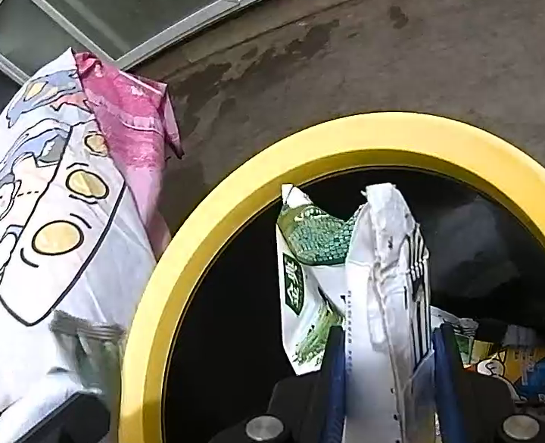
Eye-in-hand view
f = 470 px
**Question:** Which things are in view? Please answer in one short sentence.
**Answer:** In view are a round container with a yellow rim, crumpled packaging, a gripper, a white item with a cartoon print, a pink item and a dark floor.

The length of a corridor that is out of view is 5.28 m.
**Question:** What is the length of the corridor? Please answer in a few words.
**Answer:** 5.28 m

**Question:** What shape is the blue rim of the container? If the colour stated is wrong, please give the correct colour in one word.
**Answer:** Yellow

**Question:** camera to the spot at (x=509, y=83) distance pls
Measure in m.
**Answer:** Roughly 0.739 meters.

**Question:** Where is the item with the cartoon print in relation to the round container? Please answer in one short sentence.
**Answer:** The item with the cartoon print is next to the round container, on its left.

